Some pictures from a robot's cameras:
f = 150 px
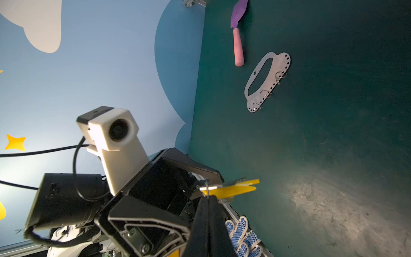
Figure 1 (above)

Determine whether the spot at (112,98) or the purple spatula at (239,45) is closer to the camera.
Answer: The purple spatula at (239,45)
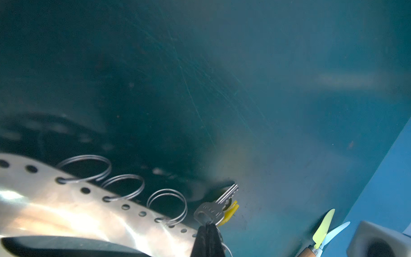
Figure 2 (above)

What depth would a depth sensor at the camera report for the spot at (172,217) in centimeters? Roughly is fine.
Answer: 12 centimetres
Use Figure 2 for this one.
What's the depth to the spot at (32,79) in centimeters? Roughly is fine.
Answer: 7 centimetres
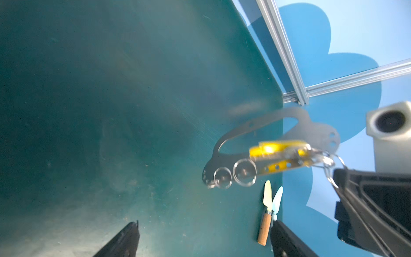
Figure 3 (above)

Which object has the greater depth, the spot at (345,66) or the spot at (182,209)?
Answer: The spot at (345,66)
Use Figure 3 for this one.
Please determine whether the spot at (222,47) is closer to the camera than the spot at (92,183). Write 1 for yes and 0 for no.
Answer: 0
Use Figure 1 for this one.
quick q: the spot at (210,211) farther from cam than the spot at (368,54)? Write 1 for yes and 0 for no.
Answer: 0
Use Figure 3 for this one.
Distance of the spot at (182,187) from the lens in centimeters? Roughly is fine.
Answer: 22 centimetres
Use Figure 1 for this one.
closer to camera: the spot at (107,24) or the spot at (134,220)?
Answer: The spot at (134,220)
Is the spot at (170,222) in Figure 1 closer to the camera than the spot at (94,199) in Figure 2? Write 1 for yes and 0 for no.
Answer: 0
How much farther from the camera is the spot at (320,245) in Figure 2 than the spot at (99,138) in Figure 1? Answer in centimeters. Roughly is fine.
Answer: 20 centimetres
